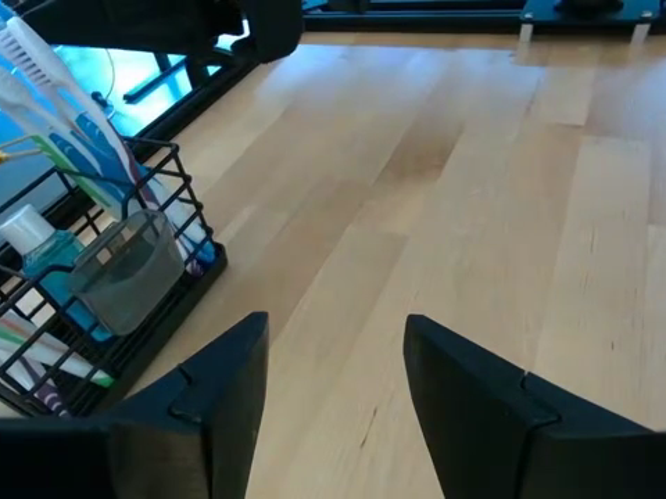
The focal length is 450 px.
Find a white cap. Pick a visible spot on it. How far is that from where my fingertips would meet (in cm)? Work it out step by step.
Where the fingertips would meet: at (335, 332), depth ≈ 11.0 cm
White cap: at (27, 230), depth ≈ 25.0 cm
Ahead = object depth − fingertip depth = 25.0 − 11.0 = 14.0 cm
Right of the fingertips ≈ -16.0 cm
Down from the fingertips ≈ -3.2 cm
Total distance = √(ahead² + right² + down²) = √(14.0² + (-16.0)² + (-3.2)²) = 21.5 cm
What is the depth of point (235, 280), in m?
0.325
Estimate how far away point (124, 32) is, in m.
0.213
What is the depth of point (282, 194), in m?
0.386
